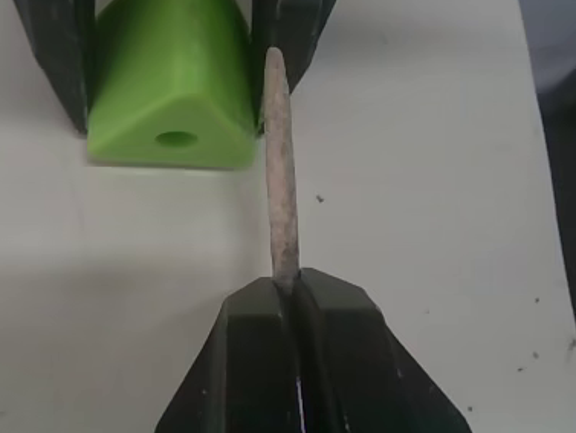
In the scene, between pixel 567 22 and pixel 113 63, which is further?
pixel 567 22

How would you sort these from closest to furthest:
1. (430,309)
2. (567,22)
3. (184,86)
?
1. (184,86)
2. (430,309)
3. (567,22)

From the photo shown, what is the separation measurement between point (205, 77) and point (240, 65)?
1.7cm

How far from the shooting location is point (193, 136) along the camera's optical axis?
10.3 cm

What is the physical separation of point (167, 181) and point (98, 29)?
3.0 cm

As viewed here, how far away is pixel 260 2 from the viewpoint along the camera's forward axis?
0.333ft

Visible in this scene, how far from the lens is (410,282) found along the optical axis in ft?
0.40

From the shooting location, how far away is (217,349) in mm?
73

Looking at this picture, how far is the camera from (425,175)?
0.13 meters

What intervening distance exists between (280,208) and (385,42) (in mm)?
52

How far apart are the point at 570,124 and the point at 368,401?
297mm

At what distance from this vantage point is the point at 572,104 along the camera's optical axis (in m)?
0.32

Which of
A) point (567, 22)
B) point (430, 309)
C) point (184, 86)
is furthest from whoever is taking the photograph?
point (567, 22)

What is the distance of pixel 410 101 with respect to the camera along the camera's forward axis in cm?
13.1

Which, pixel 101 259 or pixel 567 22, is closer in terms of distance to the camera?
pixel 101 259

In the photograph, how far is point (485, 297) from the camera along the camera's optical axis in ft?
0.41

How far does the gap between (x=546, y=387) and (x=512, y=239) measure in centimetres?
3.1

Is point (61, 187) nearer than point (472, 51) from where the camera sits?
Yes

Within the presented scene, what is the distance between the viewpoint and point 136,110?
94mm

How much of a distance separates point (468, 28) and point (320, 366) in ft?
0.32

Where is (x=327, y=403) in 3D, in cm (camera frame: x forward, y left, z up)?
(6.6, -0.4, -2.0)

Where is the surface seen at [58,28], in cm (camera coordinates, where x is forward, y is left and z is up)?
(9.0, 3.5, 2.9)

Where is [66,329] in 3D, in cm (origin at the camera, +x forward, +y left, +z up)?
(10.2, 3.9, -2.0)
